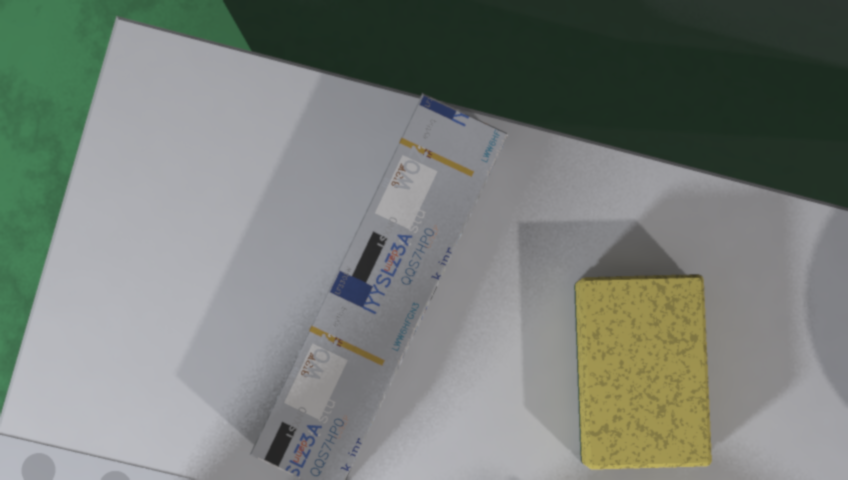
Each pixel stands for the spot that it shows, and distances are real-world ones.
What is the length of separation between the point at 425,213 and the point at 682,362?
0.14 metres

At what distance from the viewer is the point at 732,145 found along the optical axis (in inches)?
41.40

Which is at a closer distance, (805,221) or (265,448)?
(265,448)

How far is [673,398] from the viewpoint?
678 mm

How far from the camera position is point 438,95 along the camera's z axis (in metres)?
1.16

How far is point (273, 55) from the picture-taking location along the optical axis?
1.18 meters

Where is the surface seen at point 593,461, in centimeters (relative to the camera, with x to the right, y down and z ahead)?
(8.1, 10.6, 67.6)

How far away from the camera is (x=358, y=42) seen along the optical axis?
1.04 metres

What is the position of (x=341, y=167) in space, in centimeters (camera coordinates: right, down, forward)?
(-4.2, -3.7, 72.0)

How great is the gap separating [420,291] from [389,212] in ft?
0.13

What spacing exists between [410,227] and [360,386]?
8.0 cm

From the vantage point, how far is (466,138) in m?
0.68

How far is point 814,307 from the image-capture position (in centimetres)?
71.3

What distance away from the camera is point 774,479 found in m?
0.71

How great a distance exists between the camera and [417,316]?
67.4 cm

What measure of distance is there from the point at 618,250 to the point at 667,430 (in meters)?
0.10

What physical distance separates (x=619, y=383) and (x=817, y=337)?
112mm

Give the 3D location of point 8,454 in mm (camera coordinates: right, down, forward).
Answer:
(-209, 108, 707)
